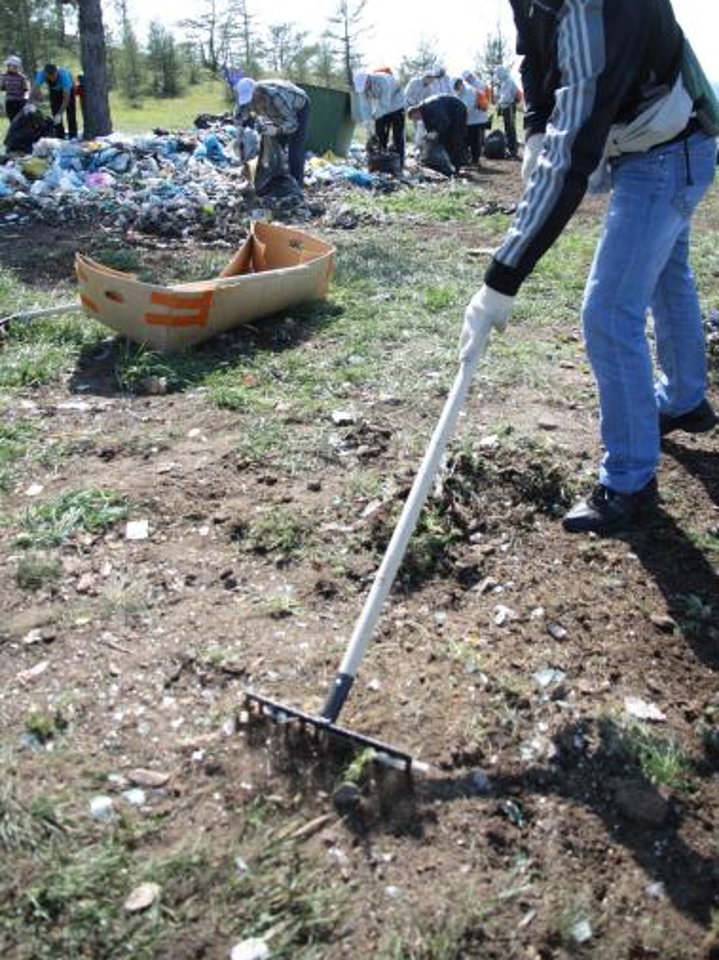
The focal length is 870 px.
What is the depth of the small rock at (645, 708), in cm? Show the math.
Endpoints: (623, 703), (666, 719)
Physical size: about 12.0 cm
Size in the image = sqrt((666 - 623)^2 + (719 - 703)^2) = 46 px
Distance from the camera = focal length * physical size / size in the image = 870 * 12.0 / 46 = 227.0 cm
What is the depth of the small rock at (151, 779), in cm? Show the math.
Endpoints: (127, 776), (168, 781)
Physical size: about 9.7 cm
Size in the image = sqrt((168 - 127)^2 + (781 - 776)^2) = 41 px
Distance from the camera = focal length * physical size / size in the image = 870 * 9.7 / 41 = 205.8 cm
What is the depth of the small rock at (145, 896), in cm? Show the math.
Endpoints: (127, 912), (158, 884)
Physical size: about 8.6 cm
Size in the image = sqrt((158 - 127)^2 + (912 - 884)^2) = 42 px
Distance from the camera = focal length * physical size / size in the image = 870 * 8.6 / 42 = 178.1 cm
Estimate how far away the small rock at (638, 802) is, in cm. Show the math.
Endpoints: (614, 802), (669, 802)
Physical size: about 12.6 cm
Size in the image = 669 - 614 = 55 px
Distance from the camera = focal length * physical size / size in the image = 870 * 12.6 / 55 = 199.3 cm
